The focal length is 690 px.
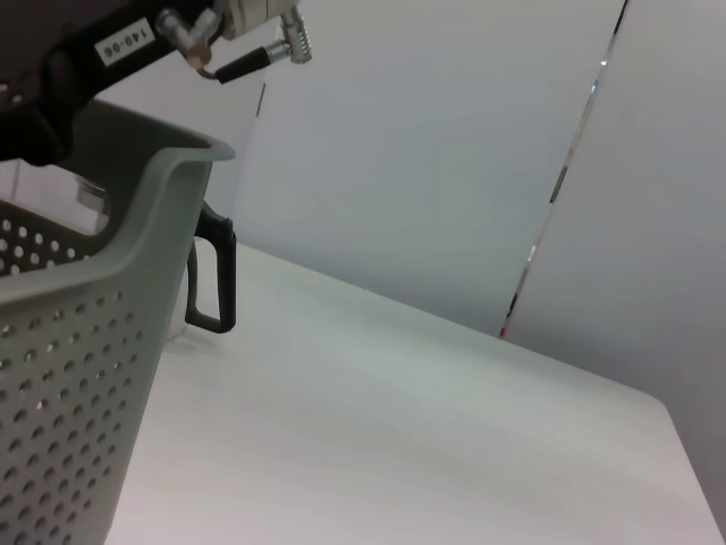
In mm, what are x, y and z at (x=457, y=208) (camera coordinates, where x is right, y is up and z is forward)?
(131, 87, 882)

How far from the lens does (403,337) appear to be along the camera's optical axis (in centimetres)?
74.5

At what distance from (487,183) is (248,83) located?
12.61 inches

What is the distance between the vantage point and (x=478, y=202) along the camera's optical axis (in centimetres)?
87.5

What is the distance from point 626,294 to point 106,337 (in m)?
0.751

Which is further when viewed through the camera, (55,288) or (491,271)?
(491,271)

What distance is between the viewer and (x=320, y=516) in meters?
0.395

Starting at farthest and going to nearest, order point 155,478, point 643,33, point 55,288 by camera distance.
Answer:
point 643,33 → point 155,478 → point 55,288

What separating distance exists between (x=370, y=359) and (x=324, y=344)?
0.149 feet

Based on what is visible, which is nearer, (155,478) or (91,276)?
(91,276)

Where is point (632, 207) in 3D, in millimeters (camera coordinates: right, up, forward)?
(334, 84, 840)

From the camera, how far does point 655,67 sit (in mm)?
805

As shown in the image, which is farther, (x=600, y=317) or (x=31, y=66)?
(x=600, y=317)

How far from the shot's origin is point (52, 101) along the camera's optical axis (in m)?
0.271

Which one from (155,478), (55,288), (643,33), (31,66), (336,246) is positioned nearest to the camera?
(55,288)

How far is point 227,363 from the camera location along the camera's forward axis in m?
0.553

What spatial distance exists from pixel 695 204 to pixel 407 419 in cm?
49.5

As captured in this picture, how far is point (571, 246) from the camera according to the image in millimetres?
864

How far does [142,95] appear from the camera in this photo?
66.2 cm

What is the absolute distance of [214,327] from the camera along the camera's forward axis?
1.864ft

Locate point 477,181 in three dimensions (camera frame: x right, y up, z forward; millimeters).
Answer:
(153, 120, 870)

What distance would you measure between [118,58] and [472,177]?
0.644 meters

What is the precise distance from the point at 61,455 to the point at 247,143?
713mm
